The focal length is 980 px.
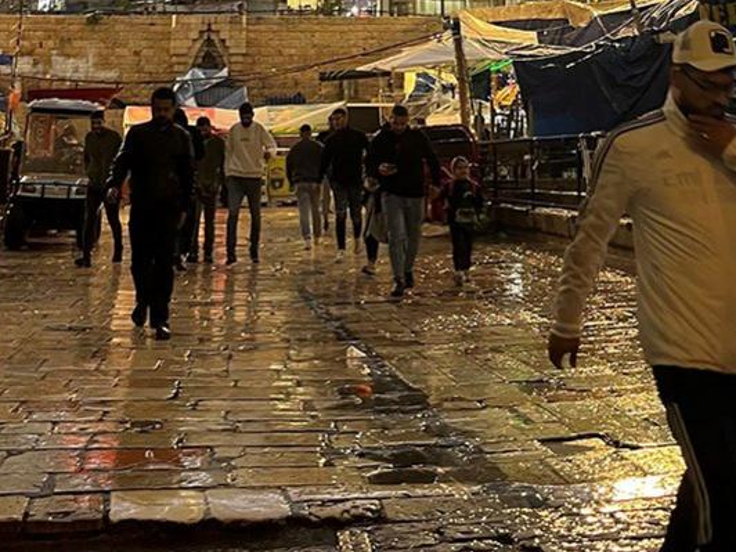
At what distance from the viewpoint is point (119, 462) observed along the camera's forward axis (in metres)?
4.62

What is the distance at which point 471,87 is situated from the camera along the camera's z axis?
2149 centimetres

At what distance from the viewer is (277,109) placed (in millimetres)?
28830

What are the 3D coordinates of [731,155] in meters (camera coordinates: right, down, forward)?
(1.04, -0.34, 2.72)

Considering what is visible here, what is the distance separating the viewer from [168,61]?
40.8 metres

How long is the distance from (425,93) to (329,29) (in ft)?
48.1

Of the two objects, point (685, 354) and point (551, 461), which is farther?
point (551, 461)

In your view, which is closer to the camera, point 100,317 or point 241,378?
point 241,378

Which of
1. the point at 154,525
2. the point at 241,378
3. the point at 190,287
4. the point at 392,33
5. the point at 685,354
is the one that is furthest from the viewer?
the point at 392,33

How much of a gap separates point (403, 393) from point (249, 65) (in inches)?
1444

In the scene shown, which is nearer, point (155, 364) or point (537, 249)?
point (155, 364)

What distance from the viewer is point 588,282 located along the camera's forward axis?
118 inches

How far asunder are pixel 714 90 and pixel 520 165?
15009 mm

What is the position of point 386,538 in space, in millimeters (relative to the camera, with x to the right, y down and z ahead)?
(74, 999, 3777)

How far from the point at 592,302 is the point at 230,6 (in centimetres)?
3654

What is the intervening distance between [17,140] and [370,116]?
1097cm

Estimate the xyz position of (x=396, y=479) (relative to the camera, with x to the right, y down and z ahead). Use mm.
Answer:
(131, 912, 4443)

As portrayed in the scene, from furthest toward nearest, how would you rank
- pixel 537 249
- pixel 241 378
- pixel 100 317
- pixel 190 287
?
pixel 537 249 > pixel 190 287 > pixel 100 317 > pixel 241 378

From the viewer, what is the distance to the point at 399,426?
5.34 metres

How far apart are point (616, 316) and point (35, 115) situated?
10.6 meters

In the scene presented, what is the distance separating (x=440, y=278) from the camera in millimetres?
11393

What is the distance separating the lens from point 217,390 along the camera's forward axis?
242 inches

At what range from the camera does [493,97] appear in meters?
21.6
